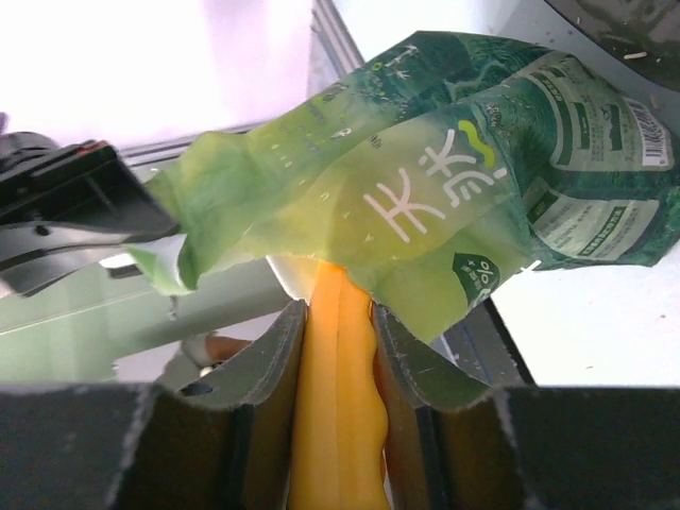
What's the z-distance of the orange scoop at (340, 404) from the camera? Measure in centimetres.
9 centimetres
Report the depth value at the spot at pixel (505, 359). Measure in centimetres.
43 centimetres
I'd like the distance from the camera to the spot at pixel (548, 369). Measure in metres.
0.37 metres
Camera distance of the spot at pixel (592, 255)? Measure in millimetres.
237 millimetres
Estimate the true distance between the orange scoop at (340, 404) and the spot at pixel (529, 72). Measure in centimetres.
20 centimetres
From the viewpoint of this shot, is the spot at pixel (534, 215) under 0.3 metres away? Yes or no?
yes
